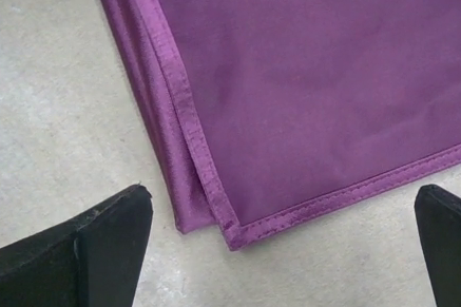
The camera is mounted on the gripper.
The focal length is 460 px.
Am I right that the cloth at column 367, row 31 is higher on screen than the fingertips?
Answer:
Yes.
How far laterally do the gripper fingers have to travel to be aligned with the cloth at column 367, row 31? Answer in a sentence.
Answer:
Centering the tool tip on the cloth calls for a sideways translation of 3.5 cm to the right.
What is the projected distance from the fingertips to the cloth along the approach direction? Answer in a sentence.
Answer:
Depth-wise, along the approach, the cloth lies in front of the fingers by 7.8 cm.
